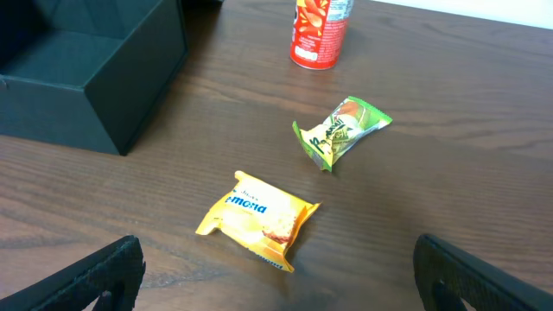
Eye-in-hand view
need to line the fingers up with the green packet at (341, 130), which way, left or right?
right

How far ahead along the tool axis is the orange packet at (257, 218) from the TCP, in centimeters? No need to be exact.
9cm

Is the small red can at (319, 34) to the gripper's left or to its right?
right

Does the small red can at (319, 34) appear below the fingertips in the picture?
no

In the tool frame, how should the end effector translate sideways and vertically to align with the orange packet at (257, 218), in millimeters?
left 13mm and down 56mm

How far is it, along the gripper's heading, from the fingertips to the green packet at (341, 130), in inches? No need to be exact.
7in

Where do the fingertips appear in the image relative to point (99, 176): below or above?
below

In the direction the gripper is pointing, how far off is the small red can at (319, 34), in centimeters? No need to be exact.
29cm

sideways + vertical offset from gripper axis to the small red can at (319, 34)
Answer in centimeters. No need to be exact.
right 5cm and up 6cm

